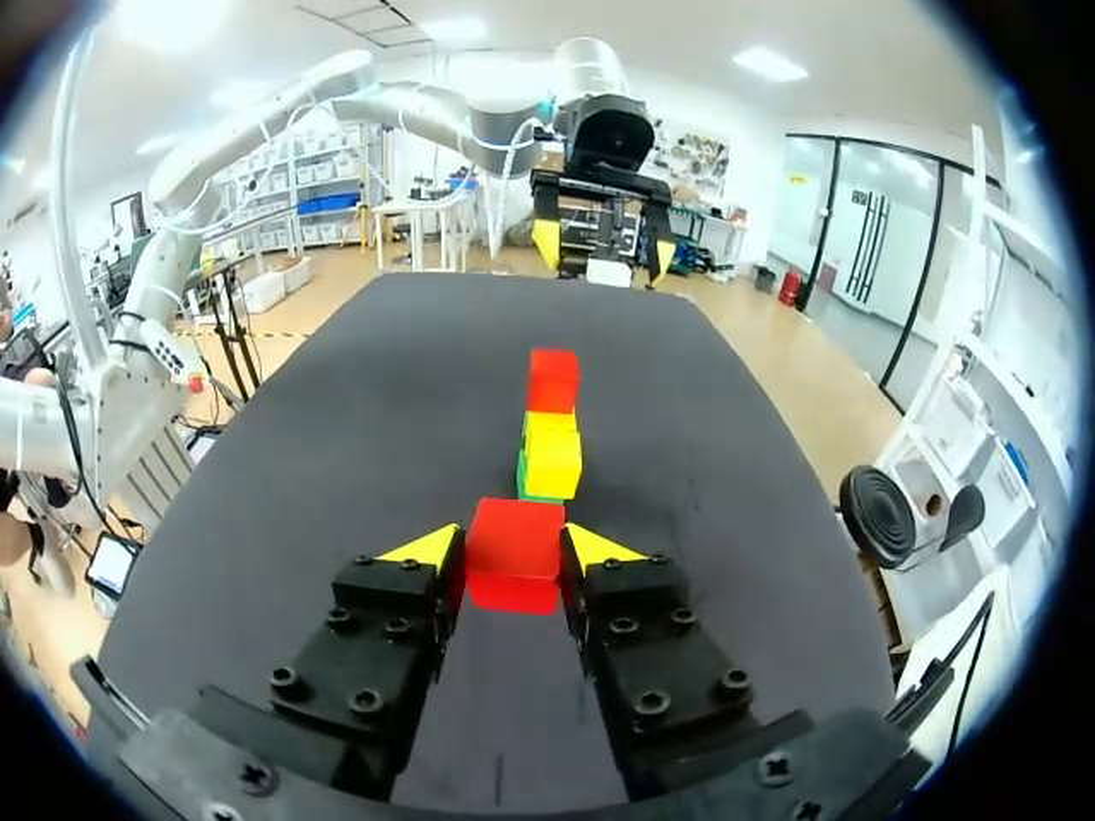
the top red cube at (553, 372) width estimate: 29 millimeters
